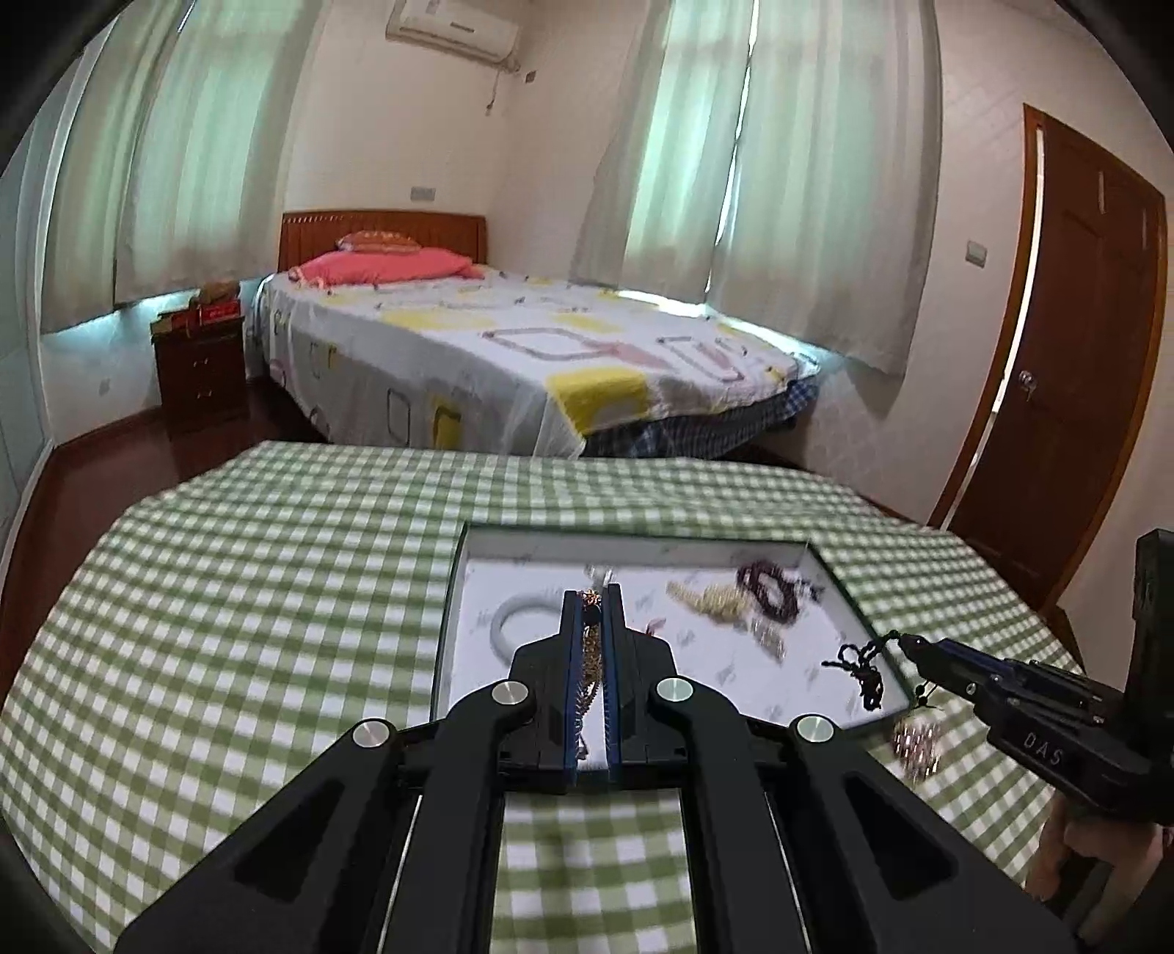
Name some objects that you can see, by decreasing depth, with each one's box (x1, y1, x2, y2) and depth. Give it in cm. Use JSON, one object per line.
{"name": "red pillow", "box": [288, 248, 484, 288], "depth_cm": 160.4}
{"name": "bed", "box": [251, 211, 819, 458], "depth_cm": 66.4}
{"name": "white tray", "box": [432, 525, 911, 729], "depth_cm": 37.2}
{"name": "white ring bangle", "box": [490, 591, 564, 666], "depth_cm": 34.2}

